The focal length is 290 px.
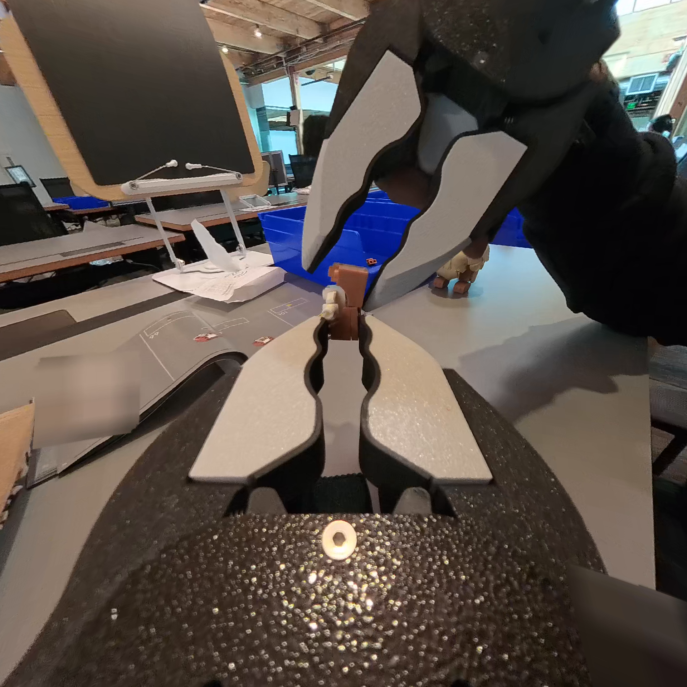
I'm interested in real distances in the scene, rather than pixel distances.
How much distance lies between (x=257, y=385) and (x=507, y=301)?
1.356 feet

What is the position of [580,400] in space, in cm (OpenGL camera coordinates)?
(19.6, -4.7, -23.9)

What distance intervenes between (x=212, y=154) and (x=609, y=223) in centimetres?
63.5

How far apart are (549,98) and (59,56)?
0.67 meters

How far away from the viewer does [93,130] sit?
450 millimetres

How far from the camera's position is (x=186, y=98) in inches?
20.59

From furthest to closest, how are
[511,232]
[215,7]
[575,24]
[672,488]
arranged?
[215,7] → [511,232] → [672,488] → [575,24]

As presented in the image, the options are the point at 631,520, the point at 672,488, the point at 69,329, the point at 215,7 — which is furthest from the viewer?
the point at 215,7

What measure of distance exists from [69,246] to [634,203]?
6.868 ft

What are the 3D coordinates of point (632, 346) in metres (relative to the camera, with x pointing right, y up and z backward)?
(0.298, -0.003, -0.297)

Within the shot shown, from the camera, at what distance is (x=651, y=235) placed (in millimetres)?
209

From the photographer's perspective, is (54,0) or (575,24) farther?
(54,0)

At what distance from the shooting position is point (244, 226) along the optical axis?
1.91 meters

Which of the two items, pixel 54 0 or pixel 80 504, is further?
pixel 54 0

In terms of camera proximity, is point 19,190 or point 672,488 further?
point 19,190

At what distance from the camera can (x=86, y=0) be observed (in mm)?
437

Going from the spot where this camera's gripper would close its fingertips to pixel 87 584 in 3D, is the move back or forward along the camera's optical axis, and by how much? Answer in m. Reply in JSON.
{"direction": "back", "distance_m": 0.096}

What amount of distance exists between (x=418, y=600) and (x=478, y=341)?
0.31 meters

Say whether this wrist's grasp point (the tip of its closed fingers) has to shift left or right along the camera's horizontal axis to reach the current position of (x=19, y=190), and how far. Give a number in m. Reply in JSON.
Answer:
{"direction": "left", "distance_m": 2.107}

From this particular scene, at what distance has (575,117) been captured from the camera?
11.4 cm

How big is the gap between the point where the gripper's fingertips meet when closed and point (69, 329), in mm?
458

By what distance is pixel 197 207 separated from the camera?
2.20 meters

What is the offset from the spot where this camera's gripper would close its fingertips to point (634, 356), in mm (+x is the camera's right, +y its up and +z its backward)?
(287, -23, -141)

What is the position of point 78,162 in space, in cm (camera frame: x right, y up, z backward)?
(-41.0, 28.0, -44.5)

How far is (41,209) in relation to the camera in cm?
194.5

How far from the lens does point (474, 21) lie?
0.359 feet

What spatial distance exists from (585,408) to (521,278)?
0.980 feet
